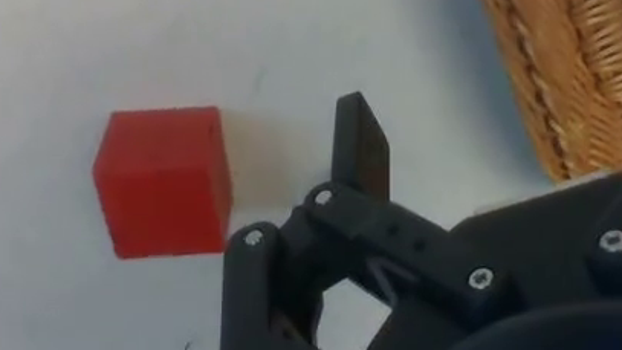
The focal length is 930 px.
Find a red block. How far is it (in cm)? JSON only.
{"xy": [159, 167], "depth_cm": 39.5}
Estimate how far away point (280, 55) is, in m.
0.42
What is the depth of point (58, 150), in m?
0.44
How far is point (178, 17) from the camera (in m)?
0.41
